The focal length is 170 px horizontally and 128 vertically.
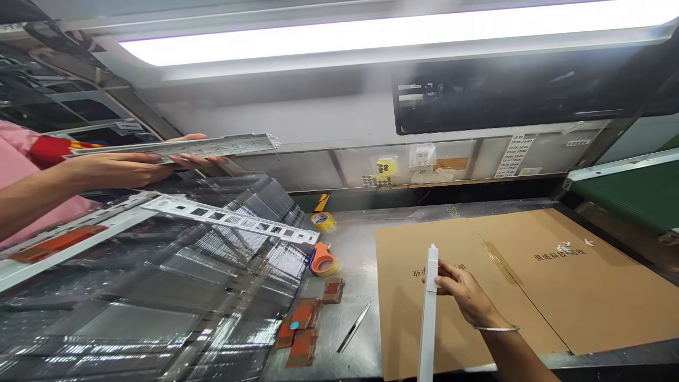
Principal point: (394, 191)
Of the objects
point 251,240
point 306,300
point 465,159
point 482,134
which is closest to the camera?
point 251,240

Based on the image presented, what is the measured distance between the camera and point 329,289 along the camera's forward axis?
55.3 centimetres

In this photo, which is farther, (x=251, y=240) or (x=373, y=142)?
(x=373, y=142)

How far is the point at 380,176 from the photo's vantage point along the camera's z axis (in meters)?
0.745

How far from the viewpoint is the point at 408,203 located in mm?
1553

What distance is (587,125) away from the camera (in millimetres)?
612

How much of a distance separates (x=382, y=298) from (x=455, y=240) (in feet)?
1.287

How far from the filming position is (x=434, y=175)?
0.758m

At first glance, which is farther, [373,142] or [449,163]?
[449,163]

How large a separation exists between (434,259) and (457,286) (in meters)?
0.065

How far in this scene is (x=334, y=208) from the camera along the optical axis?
1965mm

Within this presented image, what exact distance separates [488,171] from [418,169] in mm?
340

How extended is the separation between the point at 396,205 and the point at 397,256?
95.3 cm

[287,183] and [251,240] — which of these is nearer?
[251,240]

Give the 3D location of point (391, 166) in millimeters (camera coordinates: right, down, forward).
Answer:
(-11, -134, 687)

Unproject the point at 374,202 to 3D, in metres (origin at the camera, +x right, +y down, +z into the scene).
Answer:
(-0.211, 0.166, 1.829)

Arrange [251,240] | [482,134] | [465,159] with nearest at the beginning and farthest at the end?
[251,240] < [482,134] < [465,159]

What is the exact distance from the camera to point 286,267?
561mm

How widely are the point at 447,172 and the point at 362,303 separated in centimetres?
71.4

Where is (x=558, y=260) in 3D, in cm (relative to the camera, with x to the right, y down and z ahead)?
(61.3, 34.5, 63.1)

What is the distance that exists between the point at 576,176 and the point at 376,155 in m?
0.840

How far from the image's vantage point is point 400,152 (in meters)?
0.656

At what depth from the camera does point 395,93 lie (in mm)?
528
